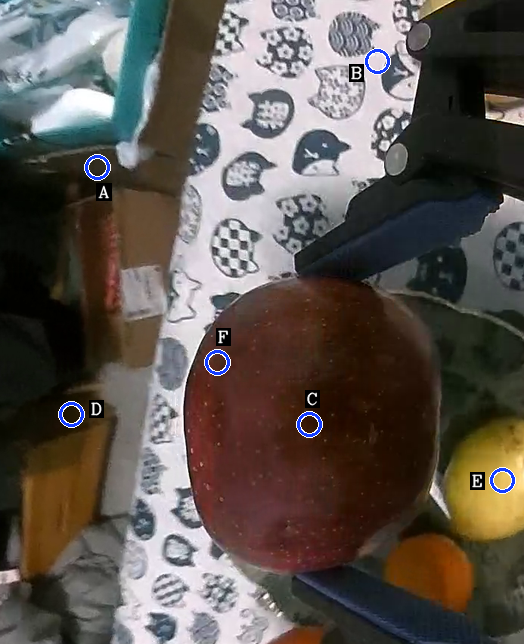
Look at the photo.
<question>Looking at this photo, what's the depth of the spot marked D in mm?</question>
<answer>793 mm.</answer>
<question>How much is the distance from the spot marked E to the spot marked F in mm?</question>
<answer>182 mm.</answer>
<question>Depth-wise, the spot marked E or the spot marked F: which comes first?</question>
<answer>The spot marked F.</answer>
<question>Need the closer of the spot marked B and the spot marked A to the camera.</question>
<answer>The spot marked B.</answer>
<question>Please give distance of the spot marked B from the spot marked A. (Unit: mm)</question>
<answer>378 mm.</answer>
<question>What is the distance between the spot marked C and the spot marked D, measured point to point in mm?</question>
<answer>808 mm.</answer>
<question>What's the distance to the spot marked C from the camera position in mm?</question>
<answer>83 mm.</answer>
